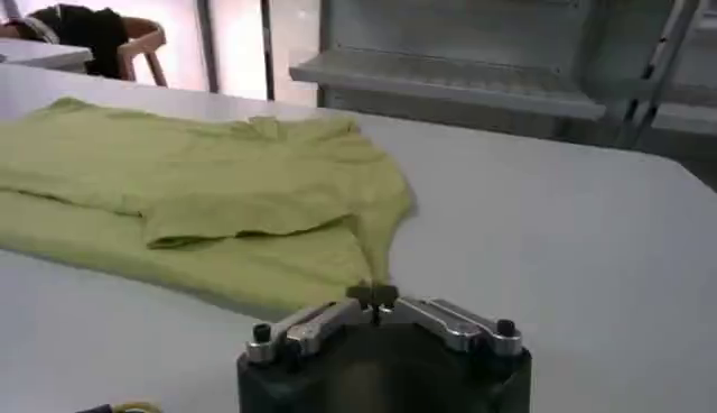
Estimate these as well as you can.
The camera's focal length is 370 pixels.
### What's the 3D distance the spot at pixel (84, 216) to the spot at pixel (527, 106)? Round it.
distance from the spot at pixel (84, 216) to the spot at pixel (527, 106) is roughly 41 inches

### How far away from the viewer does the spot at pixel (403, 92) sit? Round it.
The spot at pixel (403, 92) has a depth from the camera of 43 inches.

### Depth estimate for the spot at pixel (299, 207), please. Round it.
Seen from the camera, the spot at pixel (299, 207) lies at a depth of 13 inches.

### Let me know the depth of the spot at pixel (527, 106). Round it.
The camera is separated from the spot at pixel (527, 106) by 40 inches.

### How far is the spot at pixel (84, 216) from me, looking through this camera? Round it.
The spot at pixel (84, 216) appears at a camera distance of 12 inches.

